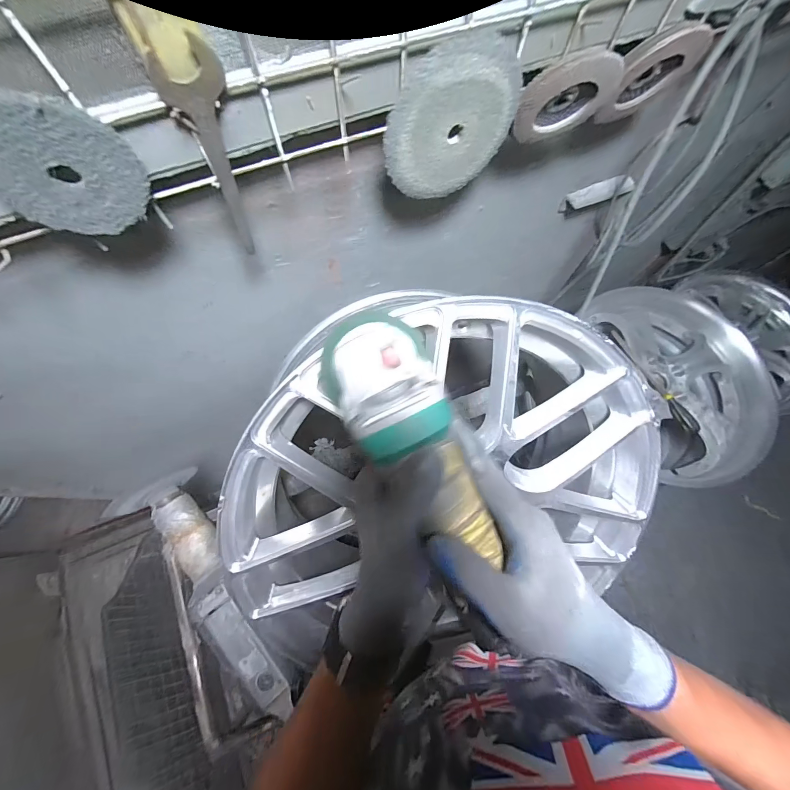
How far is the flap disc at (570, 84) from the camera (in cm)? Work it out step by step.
Edges: (511, 131), (624, 63)
Physical span ≈ 12.4 cm
Span in the image = √((624 − 511)² + (131 − 63)²) = 132 px
Focal length ≈ 340 px
Depth = focal length × physical span ÷ span in the image = 340 × 12.4 ÷ 132 = 31.9 cm
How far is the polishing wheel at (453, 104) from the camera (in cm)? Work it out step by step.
Edges: (487, 29), (414, 199)
Physical span ≈ 16.6 cm
Span in the image = √((487 − 414)² + (199 − 29)²) = 185 px
Depth = focal length × physical span ÷ span in the image = 340 × 16.6 ÷ 185 = 30.5 cm
